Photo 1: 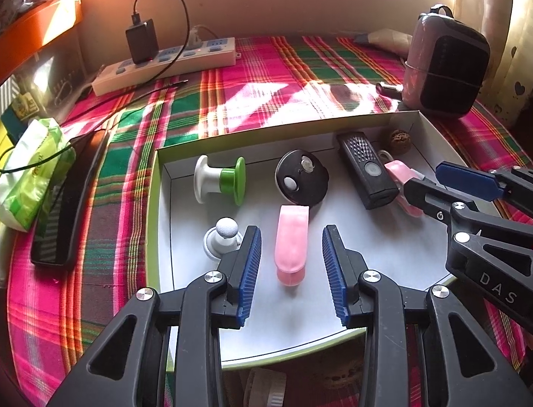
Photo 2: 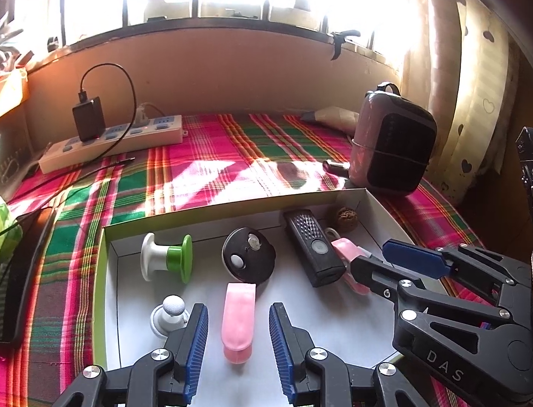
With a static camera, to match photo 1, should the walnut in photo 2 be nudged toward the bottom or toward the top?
toward the top
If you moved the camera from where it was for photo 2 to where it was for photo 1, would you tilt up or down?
down
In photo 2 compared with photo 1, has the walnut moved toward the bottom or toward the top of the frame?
toward the bottom
